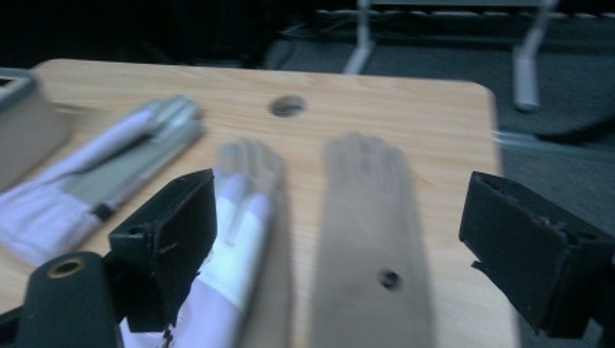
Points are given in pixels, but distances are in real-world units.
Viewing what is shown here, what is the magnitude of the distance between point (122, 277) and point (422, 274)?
8.87 inches

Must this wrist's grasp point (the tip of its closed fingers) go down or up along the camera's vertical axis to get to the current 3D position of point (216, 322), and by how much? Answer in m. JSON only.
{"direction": "down", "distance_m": 0.093}

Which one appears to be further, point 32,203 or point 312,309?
point 32,203

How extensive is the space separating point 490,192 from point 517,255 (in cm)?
1.6

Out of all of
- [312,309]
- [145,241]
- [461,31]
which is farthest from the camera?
[461,31]

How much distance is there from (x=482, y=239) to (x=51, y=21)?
156.3 cm

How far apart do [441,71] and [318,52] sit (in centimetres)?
68.0

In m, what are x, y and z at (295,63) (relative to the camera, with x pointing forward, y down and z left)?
(1.744, -0.612, 0.065)

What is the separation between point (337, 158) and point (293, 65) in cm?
149.1

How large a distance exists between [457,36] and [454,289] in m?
2.077

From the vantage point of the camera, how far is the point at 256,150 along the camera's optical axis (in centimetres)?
36.8

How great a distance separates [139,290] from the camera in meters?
0.064

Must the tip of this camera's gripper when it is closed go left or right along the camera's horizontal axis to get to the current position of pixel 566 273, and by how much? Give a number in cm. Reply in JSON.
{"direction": "right", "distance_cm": 4.2}

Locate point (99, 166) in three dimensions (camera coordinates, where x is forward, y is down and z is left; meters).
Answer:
(0.343, -0.008, 0.228)

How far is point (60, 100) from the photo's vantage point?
1.670 feet

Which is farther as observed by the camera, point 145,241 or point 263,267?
point 263,267

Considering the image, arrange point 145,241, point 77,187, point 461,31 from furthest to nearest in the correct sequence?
1. point 461,31
2. point 77,187
3. point 145,241

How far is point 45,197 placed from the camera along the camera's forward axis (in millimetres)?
316

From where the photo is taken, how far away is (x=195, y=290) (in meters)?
0.220

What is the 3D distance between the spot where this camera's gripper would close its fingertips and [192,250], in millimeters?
52

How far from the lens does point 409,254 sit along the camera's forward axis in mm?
255

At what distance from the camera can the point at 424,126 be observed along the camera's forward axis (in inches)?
14.40

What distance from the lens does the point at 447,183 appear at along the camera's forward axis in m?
0.308

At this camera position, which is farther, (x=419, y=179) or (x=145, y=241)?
(x=419, y=179)

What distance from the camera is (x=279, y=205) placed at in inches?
12.32

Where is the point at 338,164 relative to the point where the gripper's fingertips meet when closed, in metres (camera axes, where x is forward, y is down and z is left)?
(0.230, -0.016, -0.025)

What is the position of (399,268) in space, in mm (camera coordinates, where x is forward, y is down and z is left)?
(245, 74, -72)
